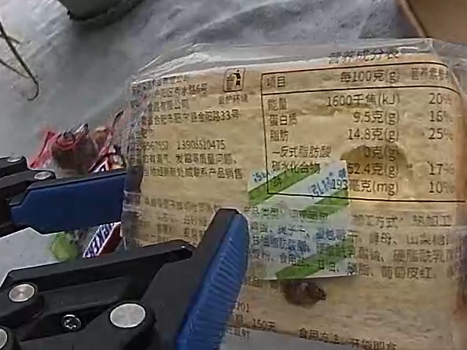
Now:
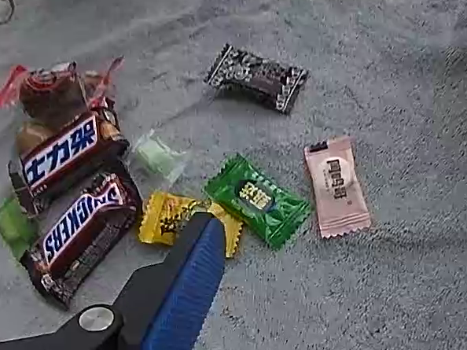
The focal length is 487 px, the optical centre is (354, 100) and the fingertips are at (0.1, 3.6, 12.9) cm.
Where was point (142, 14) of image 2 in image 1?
[133, 75]
